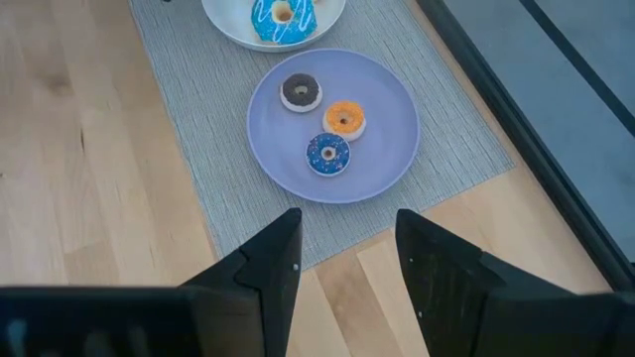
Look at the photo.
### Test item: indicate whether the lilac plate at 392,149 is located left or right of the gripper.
For the lilac plate at 392,149, it's right.

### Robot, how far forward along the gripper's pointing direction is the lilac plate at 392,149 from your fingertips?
0.28 m more.

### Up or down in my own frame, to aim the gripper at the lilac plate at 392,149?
Move the gripper down.

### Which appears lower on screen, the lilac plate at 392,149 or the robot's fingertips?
The robot's fingertips are lower in the photo.

